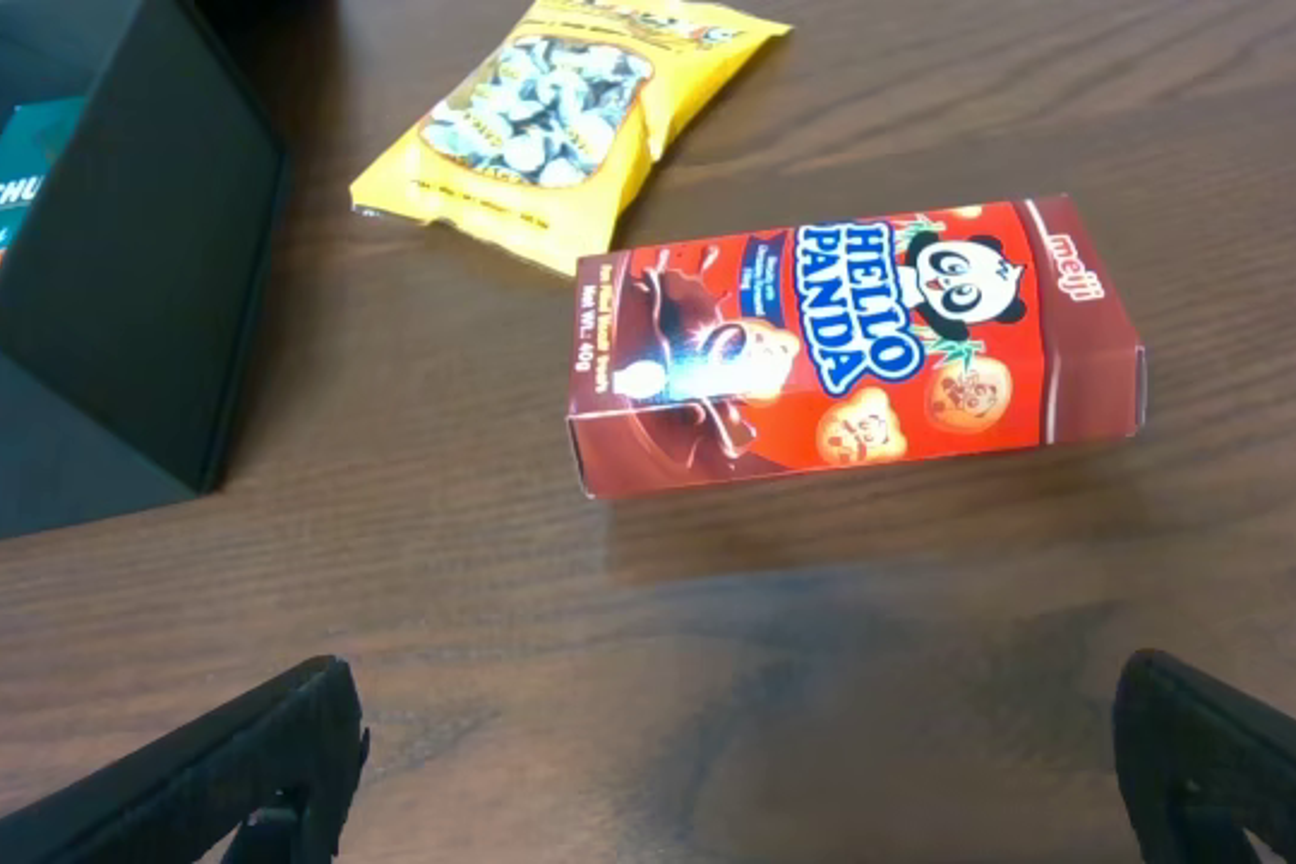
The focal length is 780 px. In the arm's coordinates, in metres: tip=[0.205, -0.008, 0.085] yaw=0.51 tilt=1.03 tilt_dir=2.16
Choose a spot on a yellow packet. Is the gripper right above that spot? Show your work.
Yellow packet: pixel (522, 164)
Going straight down, the gripper lands at: (780, 825)
Offset right in the picture ≈ -0.086 m
Offset up in the picture ≈ 0.209 m
Picture right, in the arm's axes = (cos(yaw), sin(yaw)) = (cos(0.51), sin(0.51)) = (0.873, 0.488)
Picture up, in the arm's axes = (-sin(yaw), cos(yaw)) = (-0.488, 0.873)
Move = offset right * picture right + offset up * picture up = -0.086 * (0.873, 0.488) + 0.209 * (-0.488, 0.873) = (-0.177, 0.140) m
Goal = tip + move = (0.205, -0.008) + (-0.177, 0.140) = (0.028, 0.132) m
Distance to move = sqrt((-0.177)^2 + 0.140^2) = 0.226 m
Lined up (within 0.02 m)? 0.226 >= 0.02, so no
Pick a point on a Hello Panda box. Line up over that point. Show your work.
Hello Panda box: pixel (901, 337)
Going straight down, the gripper lands at: (780, 825)
Offset right in the picture ≈ 0.035 m
Offset up in the picture ≈ 0.102 m
Picture right, in the arm's axes = (cos(yaw), sin(yaw)) = (cos(0.51), sin(0.51)) = (0.873, 0.488)
Picture up, in the arm's axes = (-sin(yaw), cos(yaw)) = (-0.488, 0.873)
Move = offset right * picture right + offset up * picture up = 0.035 * (0.873, 0.488) + 0.102 * (-0.488, 0.873) = (-0.019, 0.106) m
Goal = tip + move = (0.205, -0.008) + (-0.019, 0.106) = (0.186, 0.098) m
Distance to move = sqrt((-0.019)^2 + 0.106^2) = 0.108 m
Lined up before the move (within 0.02 m)? 0.108 >= 0.02, so no
